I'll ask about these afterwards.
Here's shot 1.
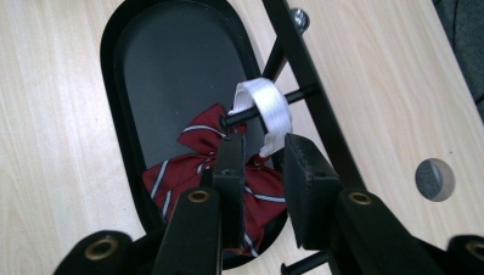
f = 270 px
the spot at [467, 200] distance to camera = 0.310 m
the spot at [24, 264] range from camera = 0.260 m
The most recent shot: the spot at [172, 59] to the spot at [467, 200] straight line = 0.377 m
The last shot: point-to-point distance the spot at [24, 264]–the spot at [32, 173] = 0.090 m
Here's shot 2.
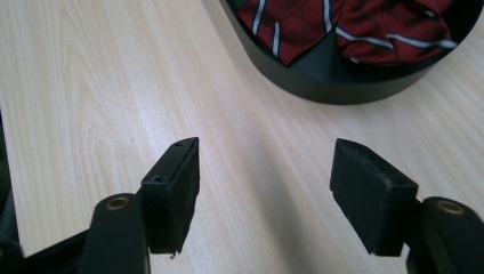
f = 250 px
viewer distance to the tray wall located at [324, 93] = 0.156 m
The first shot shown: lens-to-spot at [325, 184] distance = 0.071 m
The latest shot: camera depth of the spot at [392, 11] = 0.168 m
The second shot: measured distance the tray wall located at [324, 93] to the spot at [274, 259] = 0.107 m
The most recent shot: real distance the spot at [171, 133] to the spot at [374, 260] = 0.152 m
